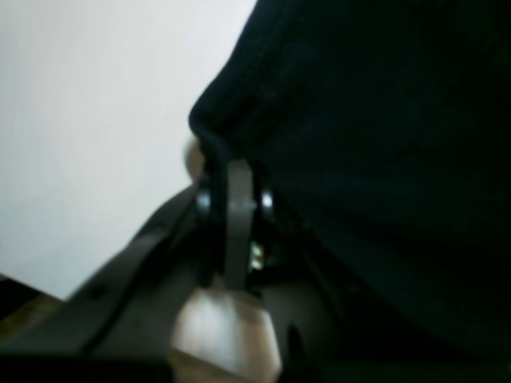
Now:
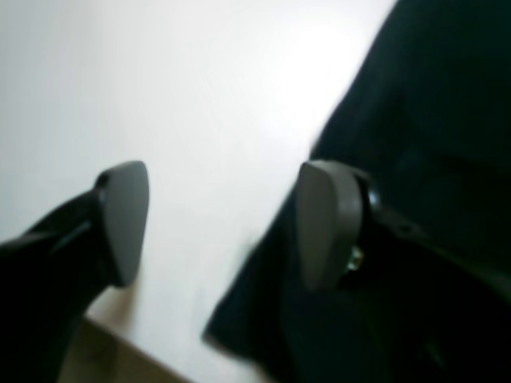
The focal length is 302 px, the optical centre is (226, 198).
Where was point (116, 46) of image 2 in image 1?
out of view
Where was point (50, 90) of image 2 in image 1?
out of view
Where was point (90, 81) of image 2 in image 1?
out of view
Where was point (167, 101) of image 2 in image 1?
out of view
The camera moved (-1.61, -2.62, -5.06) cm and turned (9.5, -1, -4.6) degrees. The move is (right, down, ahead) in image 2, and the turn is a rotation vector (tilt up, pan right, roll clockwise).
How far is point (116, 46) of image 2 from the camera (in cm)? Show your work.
Match in image 1: out of view, so can't triangulate
Depth by eye ≈ 21.1 cm
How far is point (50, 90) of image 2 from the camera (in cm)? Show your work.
Match in image 1: out of view, so can't triangulate
Depth by eye ≈ 21.3 cm
